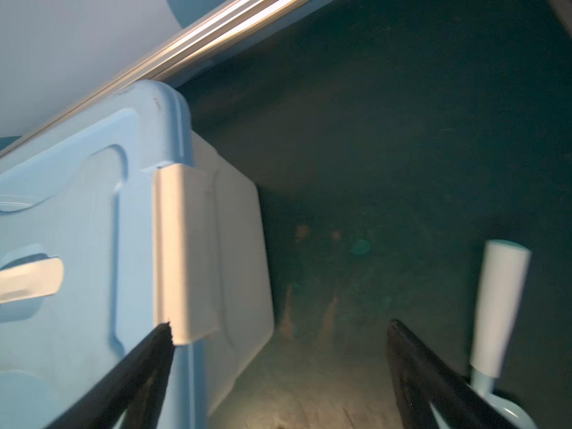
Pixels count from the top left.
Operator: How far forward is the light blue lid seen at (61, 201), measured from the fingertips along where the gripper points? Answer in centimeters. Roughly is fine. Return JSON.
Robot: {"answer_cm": 11}
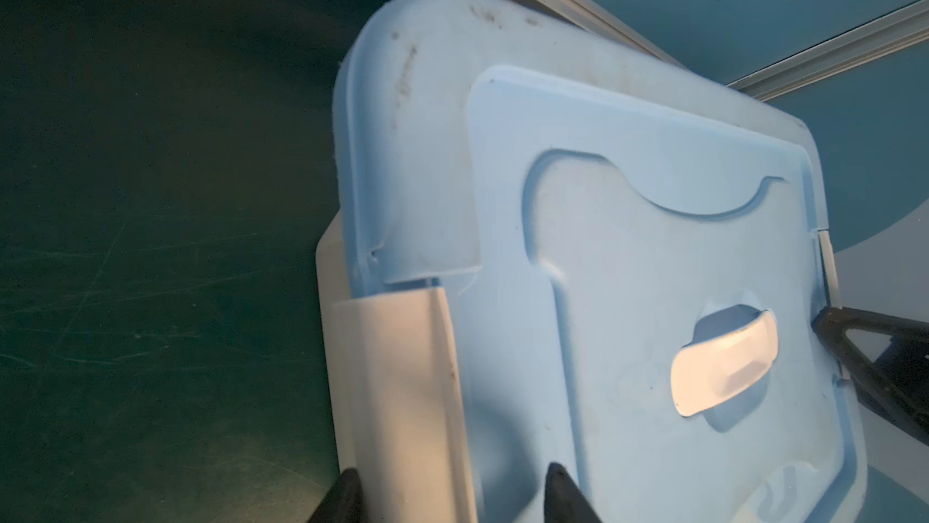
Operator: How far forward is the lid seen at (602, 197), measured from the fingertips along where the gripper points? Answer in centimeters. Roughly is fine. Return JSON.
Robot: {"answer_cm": 6}
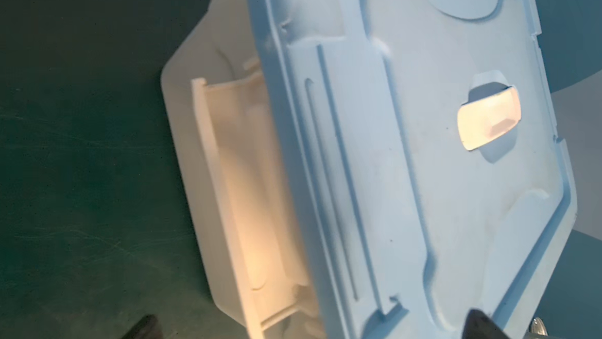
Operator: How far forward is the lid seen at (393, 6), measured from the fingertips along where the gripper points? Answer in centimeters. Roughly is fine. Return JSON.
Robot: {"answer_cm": 10}
